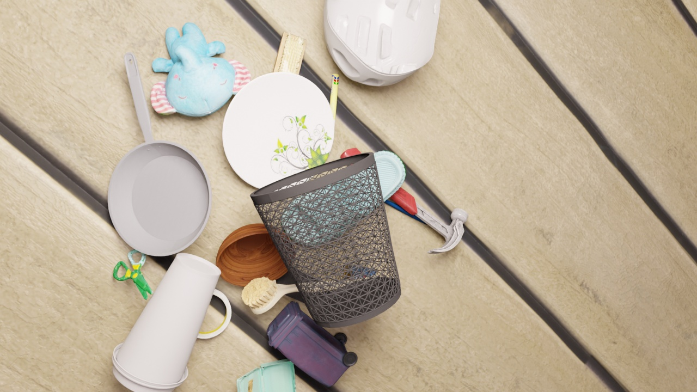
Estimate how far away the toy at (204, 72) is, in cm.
89.9
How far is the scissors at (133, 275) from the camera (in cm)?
87.5
